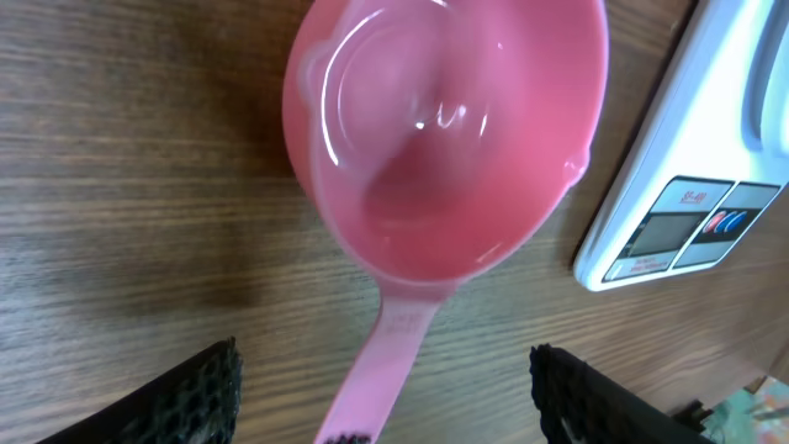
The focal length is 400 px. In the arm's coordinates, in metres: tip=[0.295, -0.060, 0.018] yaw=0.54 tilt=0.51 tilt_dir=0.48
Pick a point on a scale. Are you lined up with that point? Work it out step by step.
Scale: at (703, 178)
Spot straight below the gripper: (388, 360)
Offset right in the image ≈ 0.162 m
Offset up in the image ≈ 0.014 m
Image right, in the arm's axes = (cos(yaw), sin(yaw)) = (cos(0.54), sin(0.54)) = (0.858, 0.514)
Image up, in the arm's axes = (-sin(yaw), cos(yaw)) = (-0.514, 0.858)
Move = offset right × image right + offset up × image up = 0.162 × (0.858, 0.514) + 0.014 × (-0.514, 0.858) = (0.132, 0.095) m
New position = tip + move = (0.295, -0.060) + (0.132, 0.095) = (0.427, 0.035) m
Length of the move = √(0.132² + 0.095²) = 0.163 m
Lined up (within 0.02 m)? 0.163 ≥ 0.02, so no
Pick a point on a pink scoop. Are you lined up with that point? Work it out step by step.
Pink scoop: at (450, 86)
Spot straight below the gripper: (388, 360)
Offset right in the image ≈ 0.032 m
Offset up in the image ≈ 0.058 m
Image right, in the arm's axes = (cos(yaw), sin(yaw)) = (cos(0.54), sin(0.54)) = (0.858, 0.514)
Image up, in the arm's axes = (-sin(yaw), cos(yaw)) = (-0.514, 0.858)
Move = offset right × image right + offset up × image up = 0.032 × (0.858, 0.514) + 0.058 × (-0.514, 0.858) = (-0.002, 0.066) m
New position = tip + move = (0.295, -0.060) + (-0.002, 0.066) = (0.293, 0.006) m
Length of the move = √((-0.002)² + 0.066²) = 0.066 m
Lined up (within 0.02 m)? 0.066 ≥ 0.02, so no
